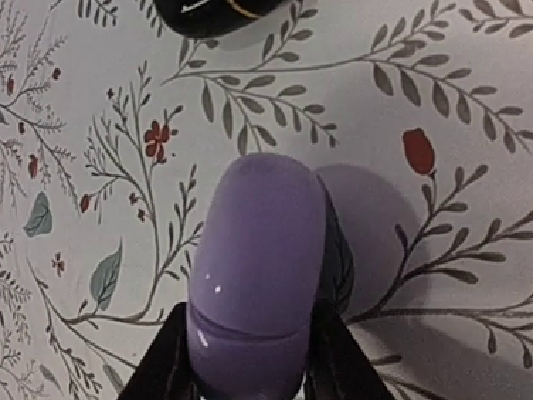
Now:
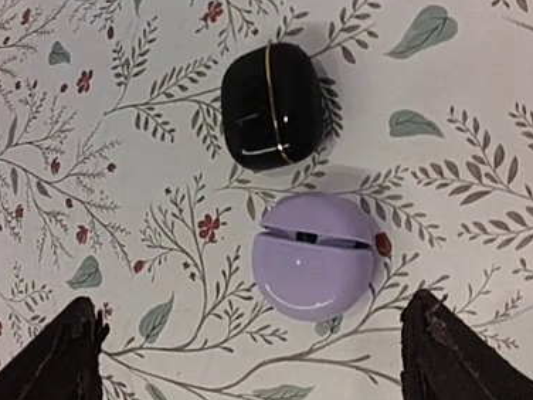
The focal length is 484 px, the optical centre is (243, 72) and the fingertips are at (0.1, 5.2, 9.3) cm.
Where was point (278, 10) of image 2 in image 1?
out of view
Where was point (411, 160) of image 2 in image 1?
out of view
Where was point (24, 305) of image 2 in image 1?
out of view
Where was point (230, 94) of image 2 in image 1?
out of view
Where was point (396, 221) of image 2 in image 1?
[440, 106]
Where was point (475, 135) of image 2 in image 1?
out of view
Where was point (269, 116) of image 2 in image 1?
out of view
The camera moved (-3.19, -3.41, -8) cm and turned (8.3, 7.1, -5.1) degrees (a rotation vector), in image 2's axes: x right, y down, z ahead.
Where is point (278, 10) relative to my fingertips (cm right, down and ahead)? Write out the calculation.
In image 1: out of view, so can't triangulate
Depth ≈ 23.8 cm
Right of the camera = (x - centre x) · depth / focal length = (278 - 243) · 23.8 / 484 = 1.7 cm
Down from the camera = (y - centre y) · depth / focal length = (10 - 72) · 23.8 / 484 = -3.0 cm
Offset = (right, down, depth) - fingertips = (1.7, -3.0, 23.8) - (0.1, 5.2, 9.3) = (1.6, -8.2, 14.5) cm
Would the fingertips close on that exact spot? no
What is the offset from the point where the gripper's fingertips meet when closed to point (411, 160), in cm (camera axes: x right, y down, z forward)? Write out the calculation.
In image 1: out of view, so can't triangulate
Depth ≈ 17.8 cm
Right of the camera ≈ 6.5 cm
Down from the camera ≈ 3.4 cm
Offset = (right, down, depth) - fingertips = (6.5, 3.4, 17.8) - (0.1, 5.2, 9.3) = (6.4, -1.8, 8.5) cm
Would the fingertips close on that exact spot? no
